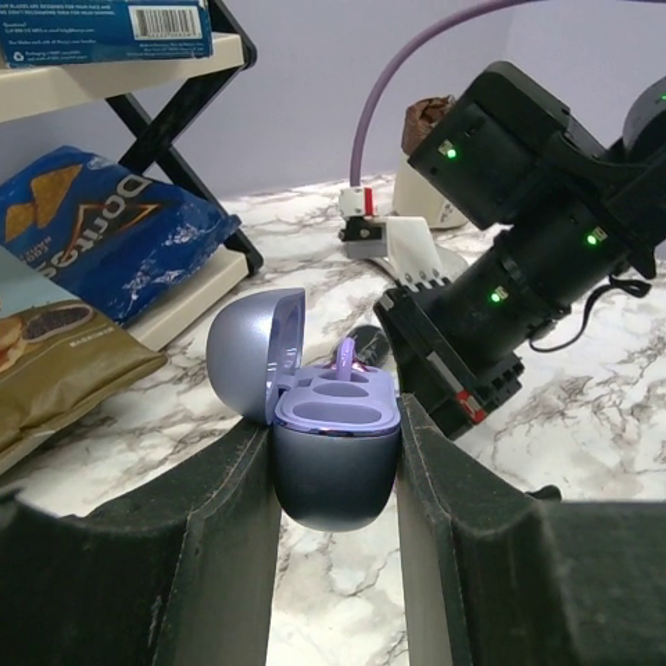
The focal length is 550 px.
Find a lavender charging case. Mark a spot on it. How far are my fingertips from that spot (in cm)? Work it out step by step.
Where the fingertips would meet: at (341, 408), depth ≈ 14.9 cm
Lavender charging case: at (335, 429), depth ≈ 10.6 cm
Forward = object depth - fingertip depth = 10.6 - 14.9 = -4.3 cm
Right of the fingertips ≈ 0.1 cm
Down from the fingertips ≈ -0.1 cm
Straight-line distance = √(forward² + right² + down²) = √((-4.3)² + 0.1² + (-0.1)²) = 4.3 cm
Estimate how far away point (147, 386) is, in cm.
43.6
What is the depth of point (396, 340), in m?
0.35
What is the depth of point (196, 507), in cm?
7.5
